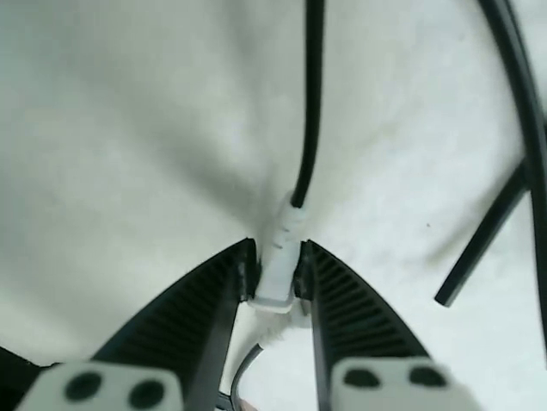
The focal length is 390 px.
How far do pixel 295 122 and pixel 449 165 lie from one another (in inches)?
1.66

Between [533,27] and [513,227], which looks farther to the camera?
[513,227]

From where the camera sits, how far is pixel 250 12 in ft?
0.278

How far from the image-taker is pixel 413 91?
91mm

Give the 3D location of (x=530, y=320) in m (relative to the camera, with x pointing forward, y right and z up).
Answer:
(0.136, 0.091, -0.040)

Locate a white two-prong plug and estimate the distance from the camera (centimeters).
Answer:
(285,229), 11.6 centimeters

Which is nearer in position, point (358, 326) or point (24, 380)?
point (358, 326)

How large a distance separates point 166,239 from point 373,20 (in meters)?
0.092

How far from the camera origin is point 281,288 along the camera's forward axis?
12.1 cm

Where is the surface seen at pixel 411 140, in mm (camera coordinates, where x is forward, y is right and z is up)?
(99, 35, 17)

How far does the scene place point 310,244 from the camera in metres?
0.120

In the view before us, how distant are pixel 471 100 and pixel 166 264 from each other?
10.9 centimetres

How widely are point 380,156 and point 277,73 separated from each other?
0.114 feet

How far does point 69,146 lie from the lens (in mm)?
114

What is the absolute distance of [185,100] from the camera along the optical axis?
3.93 inches

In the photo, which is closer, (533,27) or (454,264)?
(533,27)

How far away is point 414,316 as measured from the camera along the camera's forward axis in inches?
5.64

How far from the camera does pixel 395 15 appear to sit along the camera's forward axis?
0.267 feet
